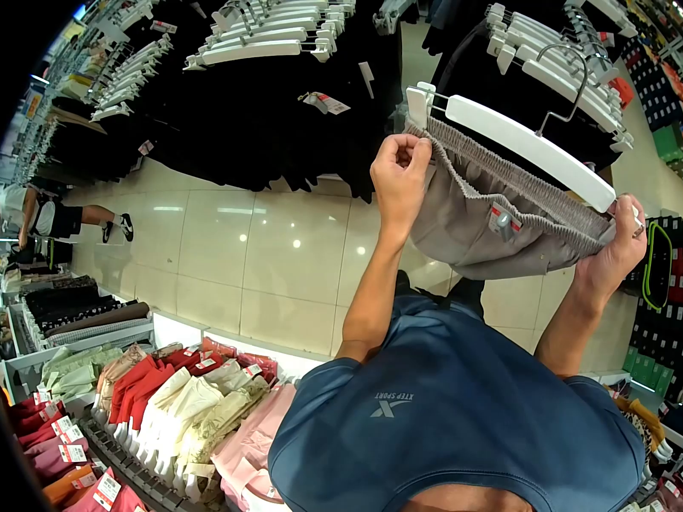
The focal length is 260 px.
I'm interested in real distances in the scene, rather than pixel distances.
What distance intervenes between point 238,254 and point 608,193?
5.854 feet

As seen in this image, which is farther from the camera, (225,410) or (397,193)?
(225,410)

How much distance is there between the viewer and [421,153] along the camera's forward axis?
0.283 metres

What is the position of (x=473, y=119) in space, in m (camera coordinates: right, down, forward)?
(0.130, -0.146, 0.220)

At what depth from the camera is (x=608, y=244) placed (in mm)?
154

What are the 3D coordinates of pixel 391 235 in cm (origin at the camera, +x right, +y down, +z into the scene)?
(6.2, -2.6, 32.4)

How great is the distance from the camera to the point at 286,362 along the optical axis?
4.714 feet

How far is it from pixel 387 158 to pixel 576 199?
0.219 metres

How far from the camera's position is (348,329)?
40.7 cm

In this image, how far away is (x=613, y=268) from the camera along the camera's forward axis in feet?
0.482

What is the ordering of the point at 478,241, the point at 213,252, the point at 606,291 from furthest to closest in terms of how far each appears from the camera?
the point at 213,252 > the point at 478,241 > the point at 606,291

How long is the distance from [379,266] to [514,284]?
1565mm

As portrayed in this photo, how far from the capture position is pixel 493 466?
12.5 cm

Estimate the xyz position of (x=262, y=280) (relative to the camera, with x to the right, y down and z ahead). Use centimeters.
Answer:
(-50.4, 14.5, 160.4)

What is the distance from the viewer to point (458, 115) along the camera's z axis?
0.230 m

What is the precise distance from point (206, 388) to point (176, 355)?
0.425 m

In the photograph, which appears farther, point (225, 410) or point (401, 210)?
point (225, 410)

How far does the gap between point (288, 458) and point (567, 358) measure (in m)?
0.376

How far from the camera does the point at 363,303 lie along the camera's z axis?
0.377 m

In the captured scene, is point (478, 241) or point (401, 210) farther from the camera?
point (478, 241)

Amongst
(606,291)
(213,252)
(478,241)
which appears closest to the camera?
(606,291)

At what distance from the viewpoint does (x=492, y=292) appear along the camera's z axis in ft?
4.895

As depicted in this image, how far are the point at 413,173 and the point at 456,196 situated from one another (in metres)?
0.109
